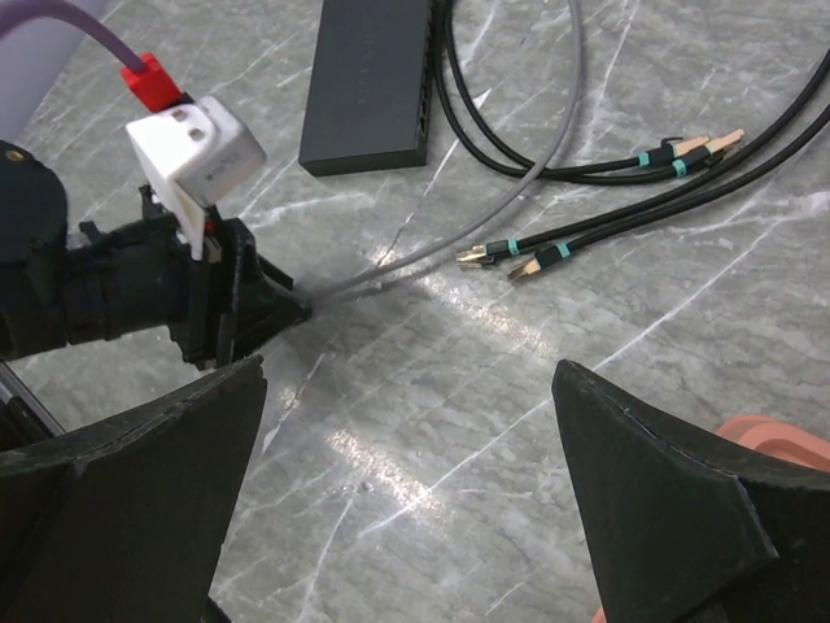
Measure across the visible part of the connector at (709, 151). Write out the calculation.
Physical span ≈ 4.7 cm
Opposite edges: (674, 169), (745, 134)
Span in pixels = √((745 − 674)² + (169 − 134)²) = 79 px
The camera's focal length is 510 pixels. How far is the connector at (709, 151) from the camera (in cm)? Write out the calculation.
Depth = focal length × physical span ÷ span in pixels = 510 × 4.7 ÷ 79 = 30.3 cm
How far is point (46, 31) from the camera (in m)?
0.591
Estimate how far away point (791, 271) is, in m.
0.295
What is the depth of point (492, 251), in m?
0.346
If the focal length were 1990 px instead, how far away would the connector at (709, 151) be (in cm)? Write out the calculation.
Depth = focal length × physical span ÷ span in pixels = 1990 × 4.7 ÷ 79 = 118.4 cm
